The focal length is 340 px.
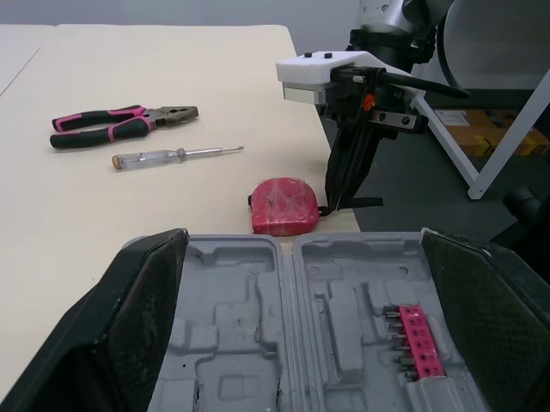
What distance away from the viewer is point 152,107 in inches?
16.25

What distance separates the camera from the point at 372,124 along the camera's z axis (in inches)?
9.87

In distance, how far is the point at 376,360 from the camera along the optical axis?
22.0 cm

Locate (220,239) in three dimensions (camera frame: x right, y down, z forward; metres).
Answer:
(-0.044, 0.024, 0.260)

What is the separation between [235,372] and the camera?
210 millimetres

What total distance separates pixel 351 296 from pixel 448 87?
16.4 centimetres

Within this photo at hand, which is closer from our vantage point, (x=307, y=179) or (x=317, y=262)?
(x=317, y=262)

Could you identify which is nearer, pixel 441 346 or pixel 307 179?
pixel 441 346

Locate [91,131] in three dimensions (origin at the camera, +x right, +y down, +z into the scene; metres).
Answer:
(-0.195, -0.080, 0.352)

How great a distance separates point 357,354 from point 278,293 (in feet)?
0.206

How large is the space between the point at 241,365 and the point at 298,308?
5.1 centimetres

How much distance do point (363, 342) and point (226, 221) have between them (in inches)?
5.80

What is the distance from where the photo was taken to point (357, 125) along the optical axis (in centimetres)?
25.4

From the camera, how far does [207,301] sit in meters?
0.240

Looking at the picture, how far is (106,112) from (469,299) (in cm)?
40.3

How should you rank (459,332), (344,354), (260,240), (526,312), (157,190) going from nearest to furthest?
(526,312) < (459,332) < (344,354) < (260,240) < (157,190)

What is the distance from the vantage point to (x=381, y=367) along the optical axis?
216 mm

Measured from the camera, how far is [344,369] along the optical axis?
203 millimetres

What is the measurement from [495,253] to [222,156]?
31.1cm

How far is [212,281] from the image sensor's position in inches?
9.91

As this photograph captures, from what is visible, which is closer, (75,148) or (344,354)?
(344,354)

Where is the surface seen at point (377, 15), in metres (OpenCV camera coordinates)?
(0.073, -0.141, 0.246)

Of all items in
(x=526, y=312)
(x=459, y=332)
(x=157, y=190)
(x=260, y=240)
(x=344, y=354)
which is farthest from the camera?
(x=157, y=190)
